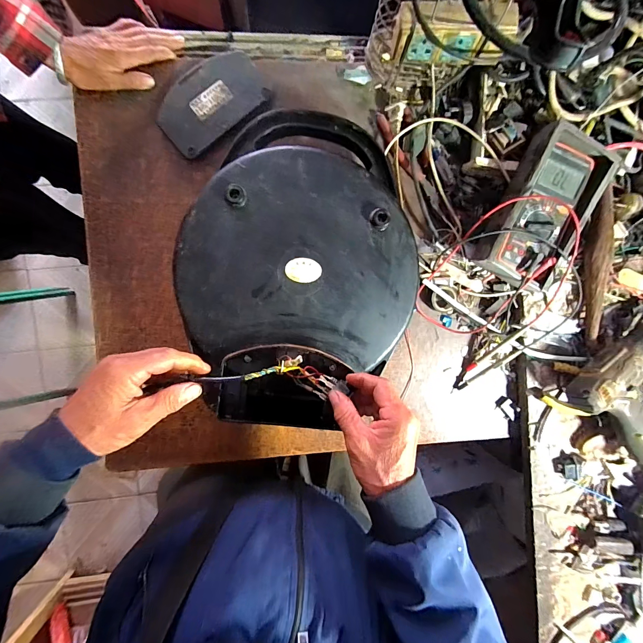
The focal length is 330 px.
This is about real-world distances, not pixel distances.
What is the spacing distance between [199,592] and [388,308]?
0.361m

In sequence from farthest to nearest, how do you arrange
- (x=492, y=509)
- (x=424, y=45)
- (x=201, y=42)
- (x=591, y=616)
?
(x=492, y=509) → (x=591, y=616) → (x=201, y=42) → (x=424, y=45)

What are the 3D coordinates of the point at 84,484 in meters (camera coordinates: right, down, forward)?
(-0.911, 0.626, 1.272)

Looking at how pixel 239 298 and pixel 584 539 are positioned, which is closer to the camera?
pixel 239 298

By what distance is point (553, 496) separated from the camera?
1.777 ft

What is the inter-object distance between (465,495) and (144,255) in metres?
1.446

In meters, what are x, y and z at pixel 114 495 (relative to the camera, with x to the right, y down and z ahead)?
(-0.832, 0.699, 1.333)

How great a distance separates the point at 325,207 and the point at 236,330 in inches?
7.42

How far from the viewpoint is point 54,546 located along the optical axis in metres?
1.256

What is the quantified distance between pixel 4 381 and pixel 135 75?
1.398 m

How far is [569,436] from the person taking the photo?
1.753 feet

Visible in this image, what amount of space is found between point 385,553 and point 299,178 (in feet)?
1.355

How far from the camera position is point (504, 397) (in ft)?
1.816

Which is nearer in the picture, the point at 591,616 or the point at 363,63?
the point at 363,63

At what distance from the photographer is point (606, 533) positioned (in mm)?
536

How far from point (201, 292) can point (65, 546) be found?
1520 mm

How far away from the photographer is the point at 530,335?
52.2 cm

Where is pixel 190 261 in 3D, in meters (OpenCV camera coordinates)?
(-0.160, -0.073, 0.404)

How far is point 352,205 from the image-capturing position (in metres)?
0.418

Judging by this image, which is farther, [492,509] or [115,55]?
[492,509]

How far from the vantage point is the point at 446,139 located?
0.516 metres

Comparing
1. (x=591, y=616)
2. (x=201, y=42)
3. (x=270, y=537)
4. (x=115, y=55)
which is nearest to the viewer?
(x=270, y=537)

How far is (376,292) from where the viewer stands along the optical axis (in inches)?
16.60
